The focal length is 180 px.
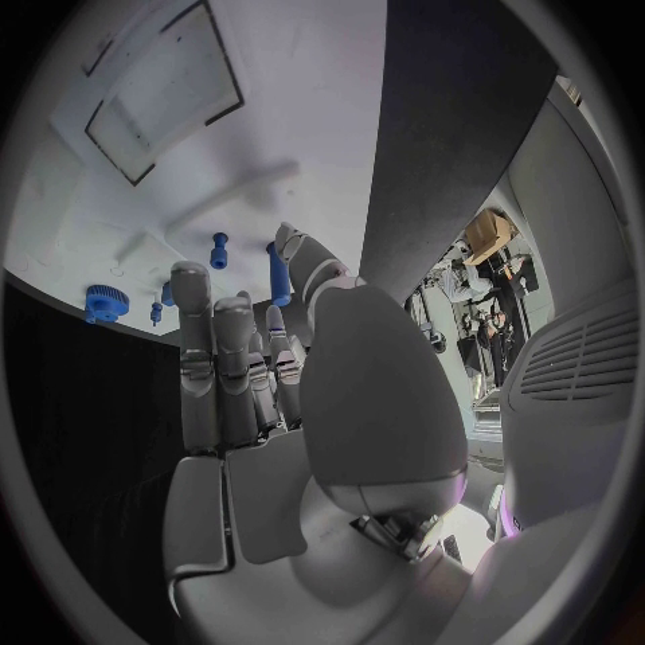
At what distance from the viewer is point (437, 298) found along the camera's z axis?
2.677 metres

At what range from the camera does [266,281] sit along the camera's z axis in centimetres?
20.5

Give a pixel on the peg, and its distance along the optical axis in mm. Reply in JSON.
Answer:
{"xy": [278, 276], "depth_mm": 136}

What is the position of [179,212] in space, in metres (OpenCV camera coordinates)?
(-0.098, -0.062, 0.095)

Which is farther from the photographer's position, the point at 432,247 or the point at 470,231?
the point at 470,231

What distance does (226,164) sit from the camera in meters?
0.081

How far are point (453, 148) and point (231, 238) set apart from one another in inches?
7.19

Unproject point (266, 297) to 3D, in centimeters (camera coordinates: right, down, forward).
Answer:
(-7.4, -2.8, 24.7)

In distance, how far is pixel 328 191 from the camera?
0.117 metres

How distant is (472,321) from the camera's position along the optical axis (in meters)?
2.048

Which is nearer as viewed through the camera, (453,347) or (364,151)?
(364,151)

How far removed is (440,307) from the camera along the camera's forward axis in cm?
265.5

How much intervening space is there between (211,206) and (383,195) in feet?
0.438

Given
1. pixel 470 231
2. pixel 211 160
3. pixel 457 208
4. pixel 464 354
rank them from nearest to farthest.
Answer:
pixel 211 160 < pixel 457 208 < pixel 470 231 < pixel 464 354

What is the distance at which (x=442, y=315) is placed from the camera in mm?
2628

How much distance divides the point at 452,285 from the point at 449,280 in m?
0.067

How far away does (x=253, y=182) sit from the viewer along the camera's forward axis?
9.5cm
